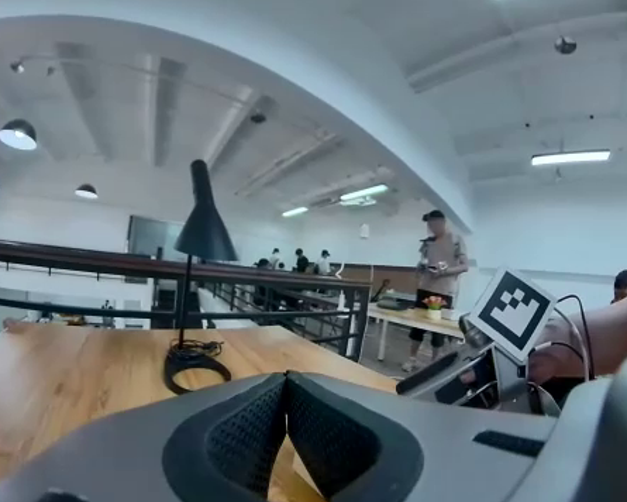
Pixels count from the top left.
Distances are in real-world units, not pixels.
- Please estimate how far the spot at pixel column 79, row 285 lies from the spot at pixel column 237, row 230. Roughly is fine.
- 485 cm
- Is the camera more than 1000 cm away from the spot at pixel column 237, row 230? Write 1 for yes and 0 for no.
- 0
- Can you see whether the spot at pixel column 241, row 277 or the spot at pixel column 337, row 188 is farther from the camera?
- the spot at pixel column 337, row 188
